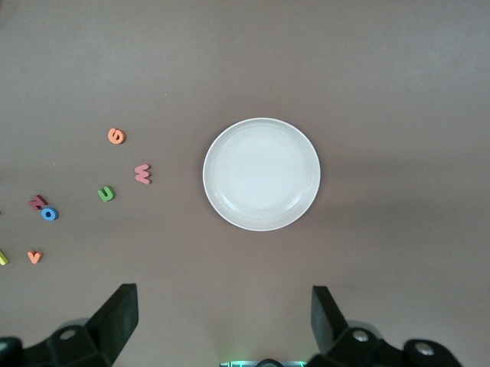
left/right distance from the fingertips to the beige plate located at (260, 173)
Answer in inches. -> 1.5 inches to the right
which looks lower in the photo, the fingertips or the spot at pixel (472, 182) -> the fingertips
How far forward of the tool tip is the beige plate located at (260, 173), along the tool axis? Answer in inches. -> 14.3 inches
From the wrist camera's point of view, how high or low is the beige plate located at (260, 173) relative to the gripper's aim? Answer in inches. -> 1.5 inches up
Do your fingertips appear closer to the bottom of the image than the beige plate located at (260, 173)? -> yes
